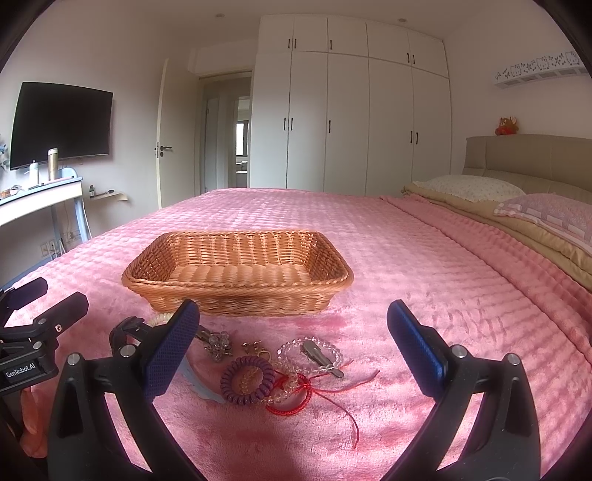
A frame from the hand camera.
1. How far does the camera sit from the spot at 189,189, in metres? Round it. Digits only.
2.7
2. How far is the small metal charm seen at 218,344 located from the spot at 399,269, in metres? Round it. Digits only.
0.4
3. Compute the norm of the vector from the spot at 311,151 to the basket seen at 237,299. Measure in metres. Round it. Digits only.
2.0
4. Straight-line distance, the spot at 337,192 to the spot at 189,225, in metres? Round it. Digits only.
1.7
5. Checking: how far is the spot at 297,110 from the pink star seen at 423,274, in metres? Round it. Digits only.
Pink star not found
